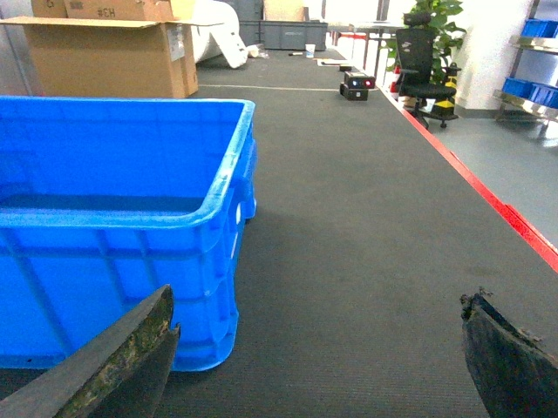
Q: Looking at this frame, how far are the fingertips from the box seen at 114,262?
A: 0.196 meters
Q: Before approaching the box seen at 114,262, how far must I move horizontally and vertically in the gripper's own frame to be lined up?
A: left 0.132 meters, down 0.082 meters
